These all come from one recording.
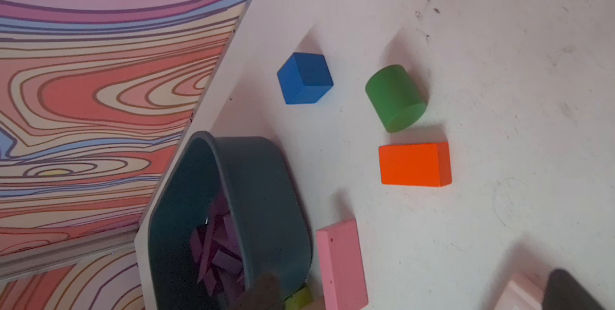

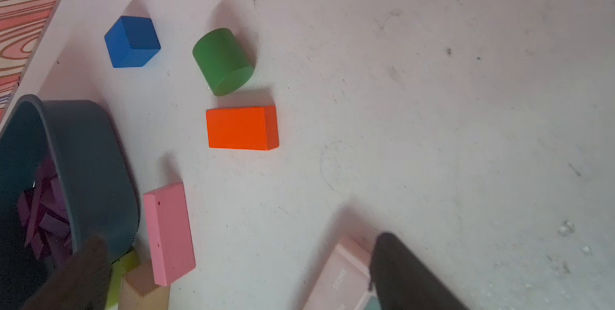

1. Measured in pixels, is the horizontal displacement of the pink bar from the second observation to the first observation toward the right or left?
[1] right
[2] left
1
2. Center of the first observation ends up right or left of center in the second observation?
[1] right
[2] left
2
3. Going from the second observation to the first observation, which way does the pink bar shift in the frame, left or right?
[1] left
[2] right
2
